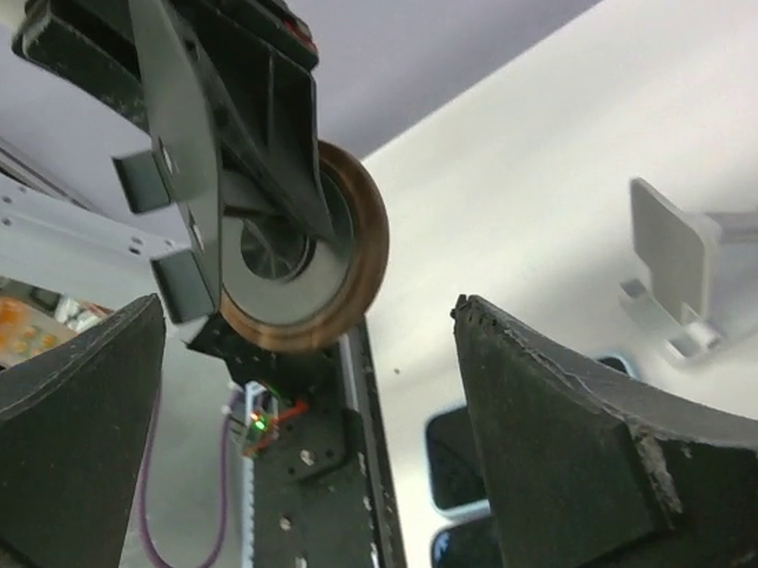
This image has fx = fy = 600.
[request] The pale empty stand at x=705, y=252 closer than 430mm to the fingertips? True or false?
[reply] True.
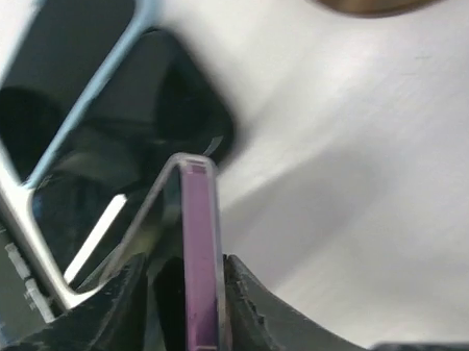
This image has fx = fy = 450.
[request] The purple phone at x=199, y=222 closer than 50mm to the fingertips? True or false?
[reply] True.
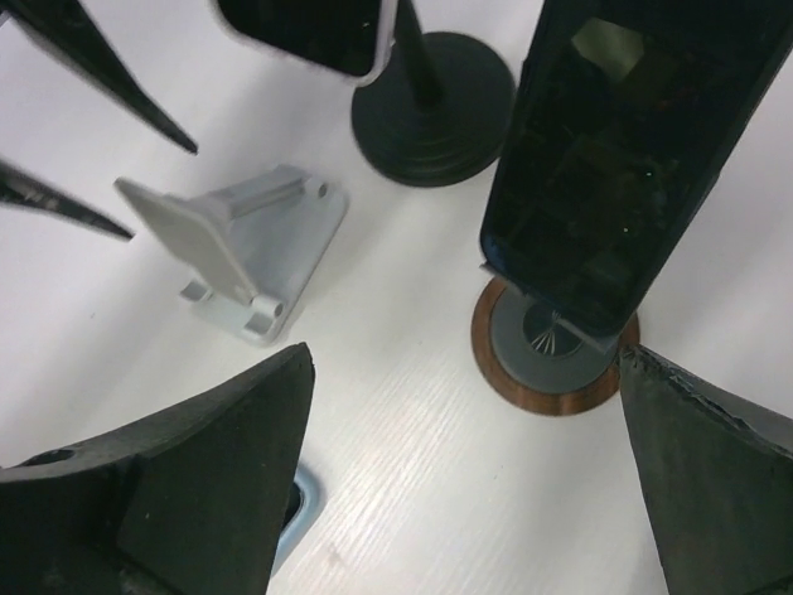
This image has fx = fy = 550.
[request] The dark phone closer than 200mm to the fingertips? True or false?
[reply] True.
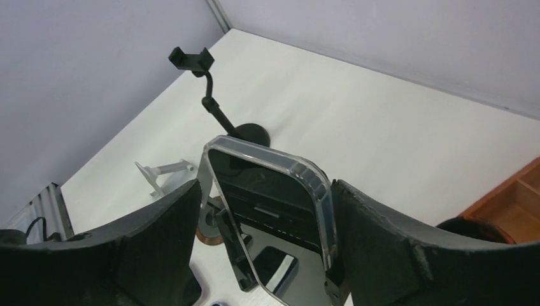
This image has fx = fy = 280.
[request] The upright phone at x=274, y=191 closer than 32mm to the fingertips? True or false?
[reply] True.
